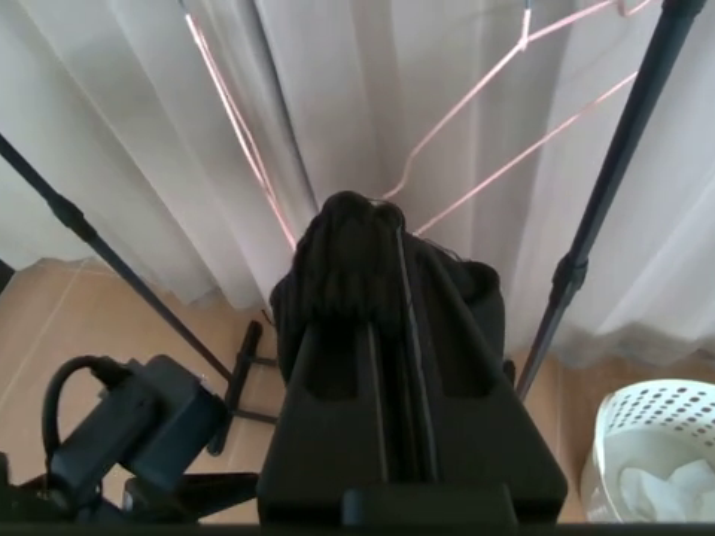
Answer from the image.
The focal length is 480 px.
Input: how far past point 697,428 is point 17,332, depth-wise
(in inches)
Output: 22.2 inches
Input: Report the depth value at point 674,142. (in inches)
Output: 27.3 inches
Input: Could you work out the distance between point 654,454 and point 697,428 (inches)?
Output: 5.0 inches
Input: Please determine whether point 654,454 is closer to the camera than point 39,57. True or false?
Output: False
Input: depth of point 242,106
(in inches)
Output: 31.0 inches
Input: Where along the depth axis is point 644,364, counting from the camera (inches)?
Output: 52.2 inches
